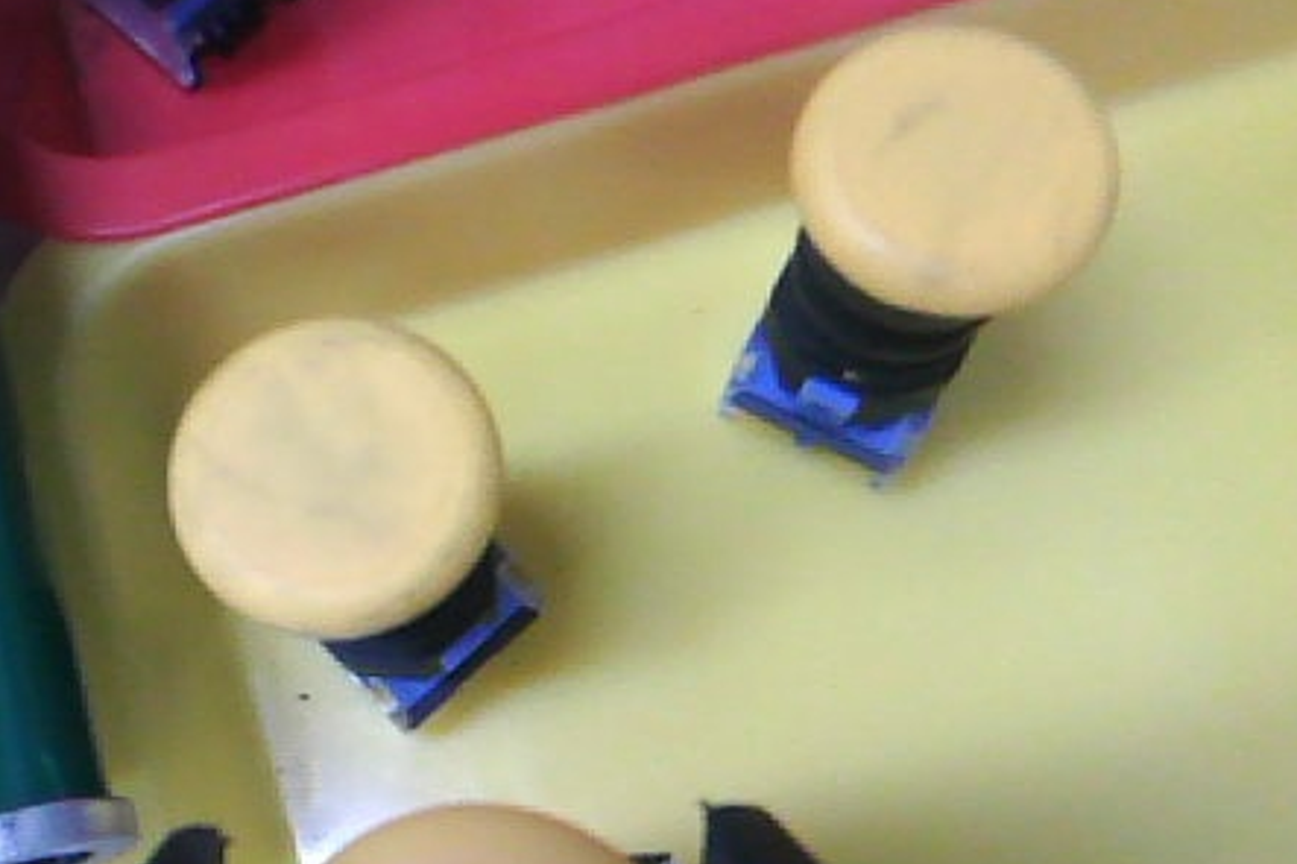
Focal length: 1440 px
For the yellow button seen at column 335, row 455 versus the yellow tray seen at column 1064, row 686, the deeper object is the yellow tray.
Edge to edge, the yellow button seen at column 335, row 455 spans 0.04 metres.
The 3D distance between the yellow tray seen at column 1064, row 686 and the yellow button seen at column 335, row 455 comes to 0.13 metres.
